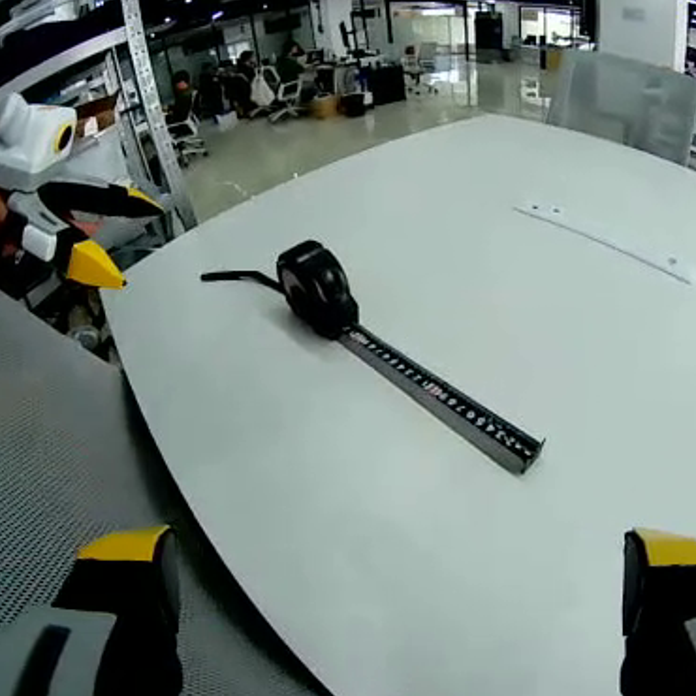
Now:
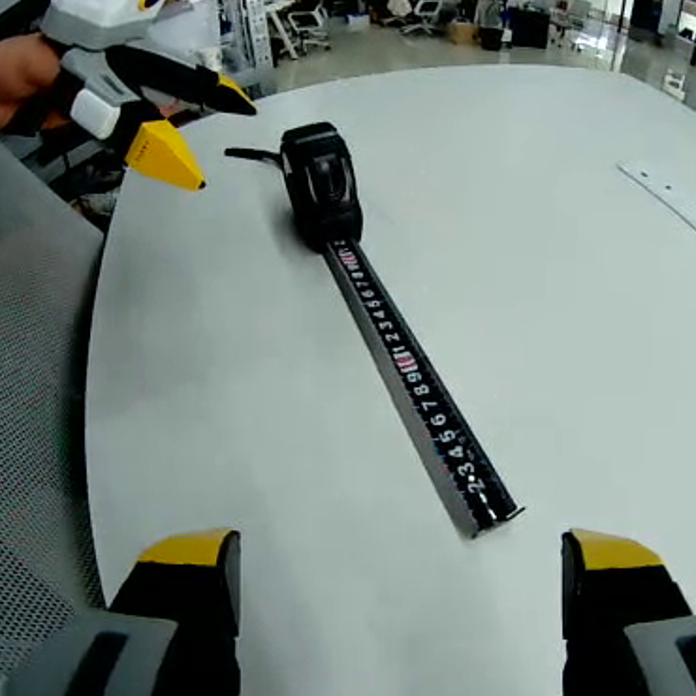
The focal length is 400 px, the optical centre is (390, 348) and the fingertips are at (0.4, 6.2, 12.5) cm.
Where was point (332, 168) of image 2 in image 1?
[334, 276]
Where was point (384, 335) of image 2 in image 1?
[412, 379]
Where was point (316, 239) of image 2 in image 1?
[331, 330]
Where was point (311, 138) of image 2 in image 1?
[307, 256]
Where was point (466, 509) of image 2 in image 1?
[512, 455]
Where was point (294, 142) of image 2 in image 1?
[295, 261]
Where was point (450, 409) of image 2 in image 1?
[474, 405]
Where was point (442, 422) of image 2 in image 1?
[474, 415]
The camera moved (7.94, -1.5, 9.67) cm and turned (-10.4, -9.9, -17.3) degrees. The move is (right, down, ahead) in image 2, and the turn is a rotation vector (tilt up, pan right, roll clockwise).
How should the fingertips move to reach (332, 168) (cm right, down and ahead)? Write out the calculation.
Match in image 1: (334, 276)
Lens distortion: significant, but it mostly cancels in the depth
Without the rotation = (334, 276) rotated by (10.4, 9.9, 17.3) degrees = (438, 195)
Shift in x = 438 - 332 = 106 px
Pixels from centre = 438 - 390 = 48 px
Depth = (focal length × move right - pixels from centre × move ahead) / shift = (400 × 7.94 - 48 × 9.67) / 106 = (3176 - 464.16) / 106 = 2711.84 / 106 = 25.6 cm
Right of the camera ≈ -4.1 cm
Down from the camera ≈ -12.6 cm
From the fingertips = (right, down, depth) - fingertips = (-4.1, -12.6, 25.6) - (0.4, 6.2, 12.5) = (-4.5, -18.8, 13.1) cm
If I closed now, would that point be between the fingertips? no
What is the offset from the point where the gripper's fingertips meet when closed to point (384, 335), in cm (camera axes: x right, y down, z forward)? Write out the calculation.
Match in image 1: (412, 379)
Lens distortion: small
Without the rotation = (412, 379) rotated by (10.4, 9.9, 17.3) degrees = (482, 323)
Shift in x = 482 - 384 = 98 px
Pixels from centre = 482 - 390 = 92 px
Depth = (focal length × move right - pixels from centre × move ahead) / shift = (400 × 7.94 - 92 × 9.67) / 98 = (3176 - 889.64) / 98 = 2286.36 / 98 = 23.3 cm
Right of the camera = (x - centre x) × depth / focal length = (384 - 390) × 23.3 / 400 = -0.3 cm
Down from the camera = (y - centre y) × depth / focal length = (335 - 348) × 23.3 / 400 = -0.8 cm
From the fingertips = (right, down, depth) - fingertips = (-0.3, -0.8, 23.3) - (0.4, 6.2, 12.5) = (-0.7, -7.0, 10.8) cm
If I closed now, would that point be between the fingertips? no
